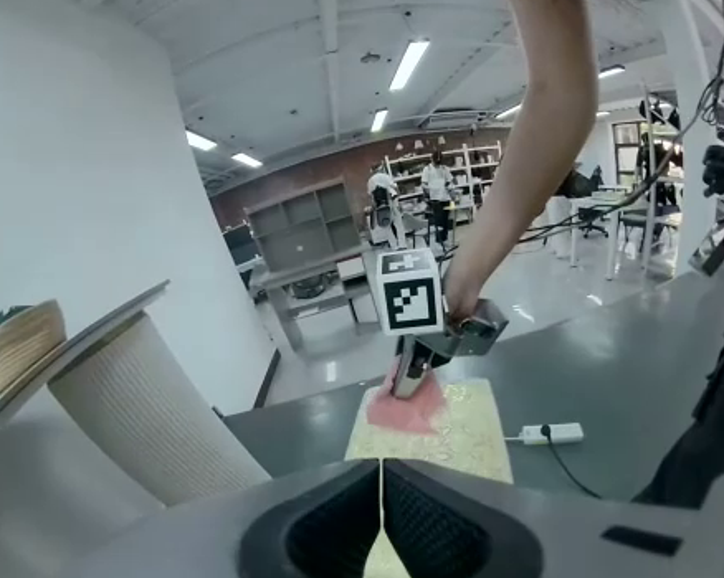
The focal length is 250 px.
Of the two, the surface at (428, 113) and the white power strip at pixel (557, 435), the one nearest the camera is the white power strip at pixel (557, 435).
